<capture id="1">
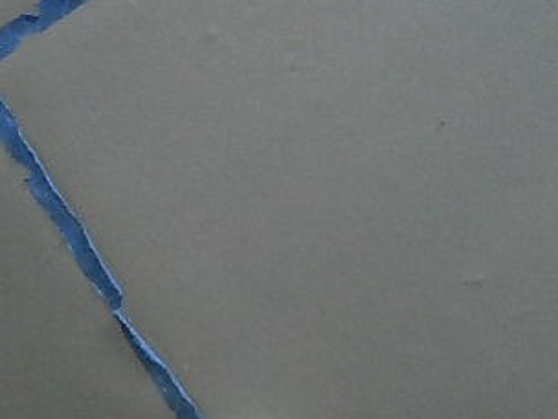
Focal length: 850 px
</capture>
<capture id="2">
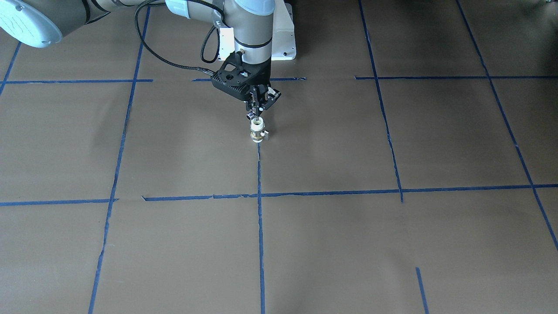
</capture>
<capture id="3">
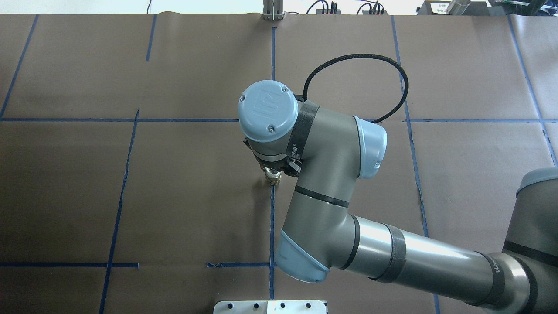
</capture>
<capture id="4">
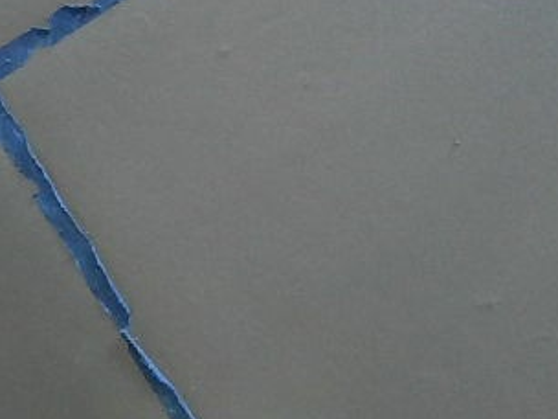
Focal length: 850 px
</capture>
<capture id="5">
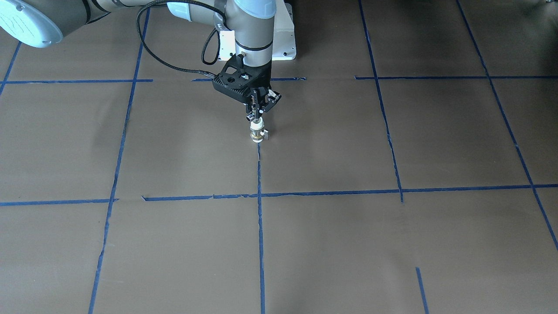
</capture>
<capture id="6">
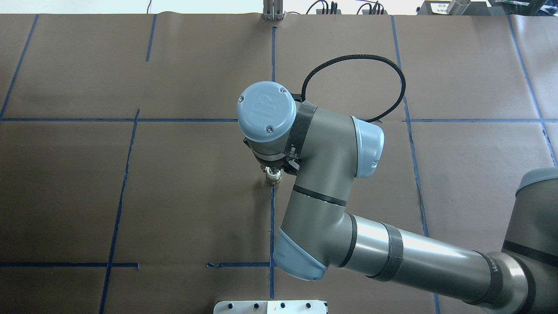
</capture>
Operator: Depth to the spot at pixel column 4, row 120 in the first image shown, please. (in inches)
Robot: 11.9 inches
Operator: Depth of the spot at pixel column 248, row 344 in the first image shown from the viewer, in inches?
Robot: 11.7 inches
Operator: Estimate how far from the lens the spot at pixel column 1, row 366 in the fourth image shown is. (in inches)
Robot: 11.4 inches
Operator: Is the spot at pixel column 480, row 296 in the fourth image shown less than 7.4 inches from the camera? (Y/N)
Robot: N
